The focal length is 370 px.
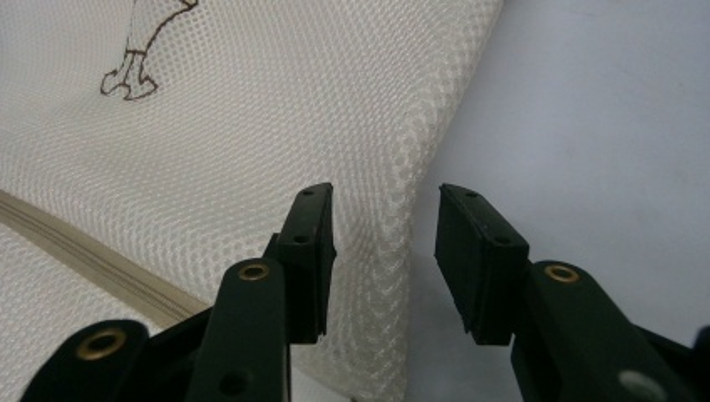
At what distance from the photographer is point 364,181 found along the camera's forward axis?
0.441 feet

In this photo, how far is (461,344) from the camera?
0.377ft

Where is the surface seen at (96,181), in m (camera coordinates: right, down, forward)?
(-0.122, -0.009, 0.170)

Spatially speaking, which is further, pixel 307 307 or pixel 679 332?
pixel 679 332

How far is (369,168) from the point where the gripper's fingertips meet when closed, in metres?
0.031

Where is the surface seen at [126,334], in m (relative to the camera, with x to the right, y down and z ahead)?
(-0.035, 0.021, 0.056)

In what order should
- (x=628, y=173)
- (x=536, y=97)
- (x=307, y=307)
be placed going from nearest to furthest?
(x=307, y=307)
(x=628, y=173)
(x=536, y=97)

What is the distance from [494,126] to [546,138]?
20 mm

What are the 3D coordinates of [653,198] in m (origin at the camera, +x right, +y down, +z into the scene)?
(0.100, -0.001, 0.120)

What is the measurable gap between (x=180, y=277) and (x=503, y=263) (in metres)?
0.104

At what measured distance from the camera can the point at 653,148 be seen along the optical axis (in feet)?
0.423

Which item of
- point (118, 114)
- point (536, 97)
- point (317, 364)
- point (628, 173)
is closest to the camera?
point (317, 364)

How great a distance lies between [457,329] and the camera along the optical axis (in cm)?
11.7

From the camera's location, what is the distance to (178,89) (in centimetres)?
19.6

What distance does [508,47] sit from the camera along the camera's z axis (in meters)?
0.165

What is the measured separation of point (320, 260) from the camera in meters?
0.077

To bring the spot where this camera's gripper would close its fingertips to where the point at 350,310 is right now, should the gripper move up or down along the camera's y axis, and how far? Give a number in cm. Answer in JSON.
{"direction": "down", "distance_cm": 2.3}

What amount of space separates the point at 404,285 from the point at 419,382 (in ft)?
0.130

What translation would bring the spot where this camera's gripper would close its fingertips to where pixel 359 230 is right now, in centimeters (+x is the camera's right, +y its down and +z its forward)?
(-0.7, 0.3, 0.7)

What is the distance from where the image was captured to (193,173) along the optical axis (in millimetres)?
166

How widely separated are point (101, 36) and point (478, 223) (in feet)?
0.865

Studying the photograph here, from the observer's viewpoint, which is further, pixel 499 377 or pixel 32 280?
pixel 32 280

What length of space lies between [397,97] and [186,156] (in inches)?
4.05

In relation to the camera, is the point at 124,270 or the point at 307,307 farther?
the point at 124,270

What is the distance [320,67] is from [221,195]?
77 mm

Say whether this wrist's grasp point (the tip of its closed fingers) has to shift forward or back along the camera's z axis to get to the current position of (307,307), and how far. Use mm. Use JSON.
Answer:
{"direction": "back", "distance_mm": 38}

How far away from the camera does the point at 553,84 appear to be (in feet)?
0.493
